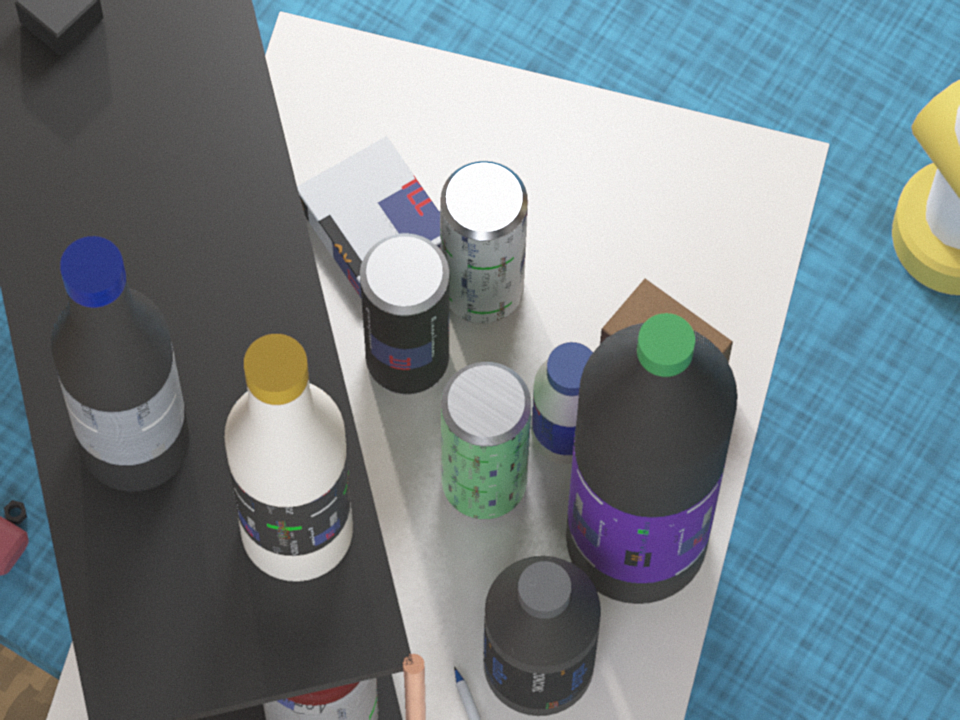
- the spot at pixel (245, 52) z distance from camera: 6.2 ft
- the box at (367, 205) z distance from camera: 6.9 ft
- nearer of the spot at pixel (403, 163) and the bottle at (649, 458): the bottle at (649, 458)
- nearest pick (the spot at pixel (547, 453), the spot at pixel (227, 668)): the spot at pixel (227, 668)
